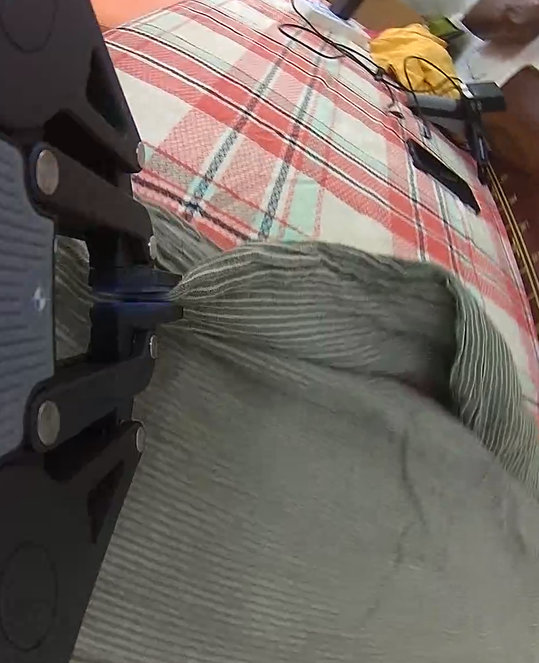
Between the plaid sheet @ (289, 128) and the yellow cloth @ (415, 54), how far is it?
0.545 m.
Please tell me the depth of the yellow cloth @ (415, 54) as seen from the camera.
0.692 m.
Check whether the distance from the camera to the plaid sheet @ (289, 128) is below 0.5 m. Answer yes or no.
Yes.
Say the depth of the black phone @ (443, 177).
0.562 m.
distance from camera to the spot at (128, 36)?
0.327 m.
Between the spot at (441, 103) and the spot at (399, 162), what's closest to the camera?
The spot at (399, 162).
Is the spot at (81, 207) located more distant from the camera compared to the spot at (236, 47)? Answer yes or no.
No.
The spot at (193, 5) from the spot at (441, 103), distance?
0.462 m.
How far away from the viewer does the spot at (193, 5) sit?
0.444 m.
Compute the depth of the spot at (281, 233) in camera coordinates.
0.302 m.
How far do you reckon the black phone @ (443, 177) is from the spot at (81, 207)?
0.611 m.
